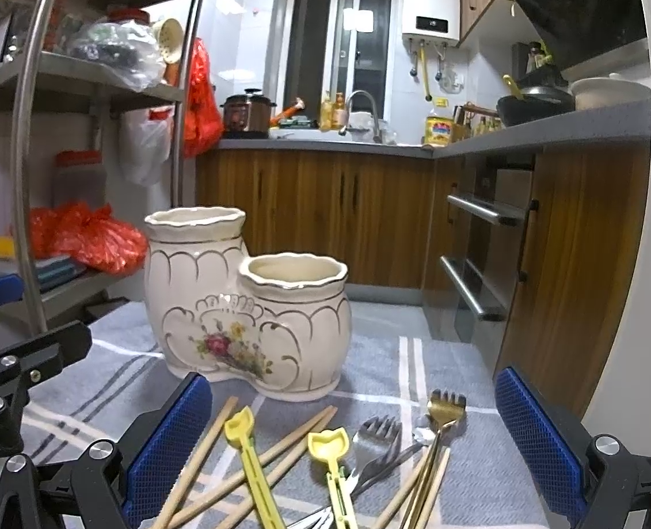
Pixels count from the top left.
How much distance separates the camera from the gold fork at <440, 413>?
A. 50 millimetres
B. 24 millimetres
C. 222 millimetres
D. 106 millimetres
C
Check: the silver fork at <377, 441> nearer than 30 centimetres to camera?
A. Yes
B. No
A
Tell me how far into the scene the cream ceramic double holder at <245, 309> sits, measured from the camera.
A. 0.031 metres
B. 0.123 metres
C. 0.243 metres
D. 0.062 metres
C
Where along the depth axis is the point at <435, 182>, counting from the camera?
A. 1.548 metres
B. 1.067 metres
A
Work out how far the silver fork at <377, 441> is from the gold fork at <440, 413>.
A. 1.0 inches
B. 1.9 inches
B
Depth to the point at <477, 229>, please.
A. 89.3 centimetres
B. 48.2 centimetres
A
